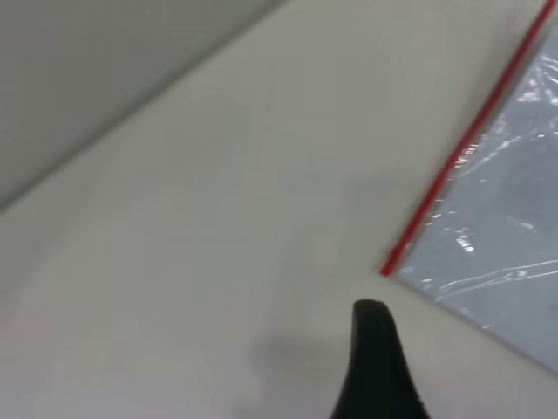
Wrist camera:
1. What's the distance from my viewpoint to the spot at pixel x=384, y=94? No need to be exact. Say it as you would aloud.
Five hundred ninety-one millimetres.
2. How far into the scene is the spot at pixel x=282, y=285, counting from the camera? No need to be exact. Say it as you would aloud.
Five hundred fifty-one millimetres.
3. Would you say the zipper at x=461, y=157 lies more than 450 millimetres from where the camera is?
Yes.
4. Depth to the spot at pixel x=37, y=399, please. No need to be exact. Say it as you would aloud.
Five hundred forty-nine millimetres.
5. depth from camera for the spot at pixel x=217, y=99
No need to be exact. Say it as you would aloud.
Six hundred eleven millimetres.
